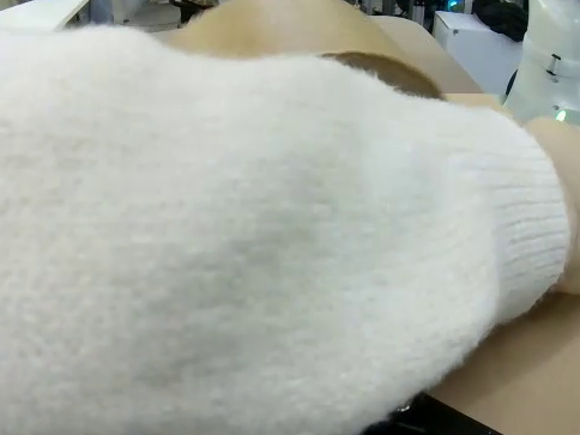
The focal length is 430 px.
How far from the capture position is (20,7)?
1014 mm

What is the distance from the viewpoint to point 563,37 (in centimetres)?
51.8

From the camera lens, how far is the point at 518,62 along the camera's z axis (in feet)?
6.209

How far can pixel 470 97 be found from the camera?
29.7 cm

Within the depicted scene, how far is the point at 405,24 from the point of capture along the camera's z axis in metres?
0.675

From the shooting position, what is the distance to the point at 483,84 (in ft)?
6.515

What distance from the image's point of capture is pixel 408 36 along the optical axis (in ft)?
2.073
